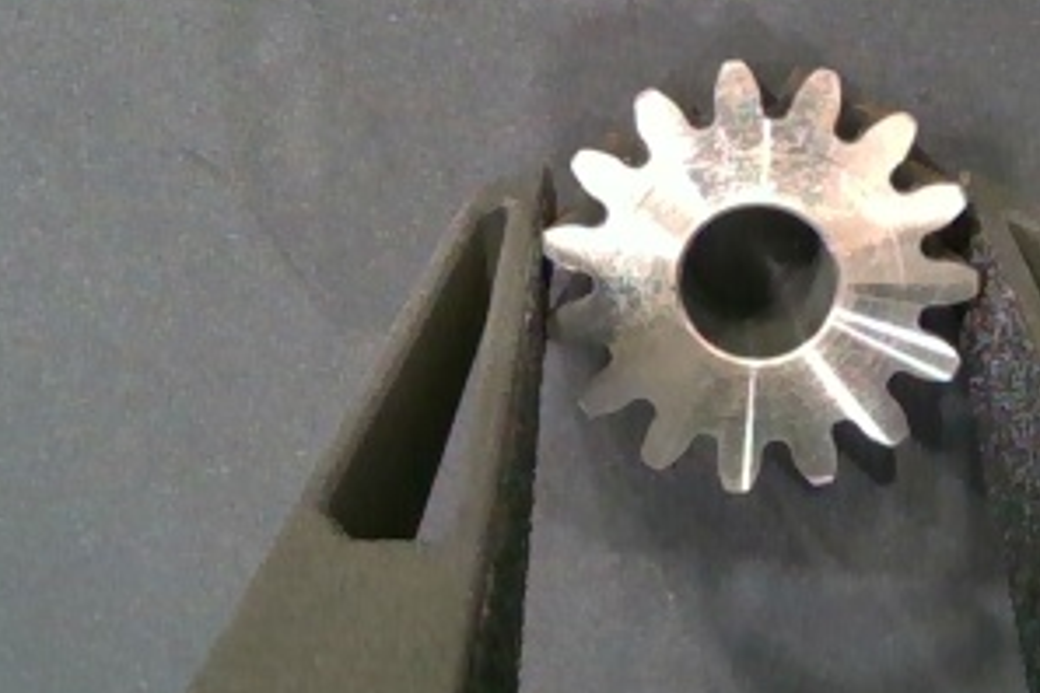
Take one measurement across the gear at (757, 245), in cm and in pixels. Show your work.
Physical size ≈ 3.8 cm
Edges: (733, 63), (785, 445)
Size in the image = sqrt((785 - 733)^2 + (445 - 63)^2) = 386 px
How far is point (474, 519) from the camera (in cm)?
7.7
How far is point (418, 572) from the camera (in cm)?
7.3
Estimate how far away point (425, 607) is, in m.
0.071
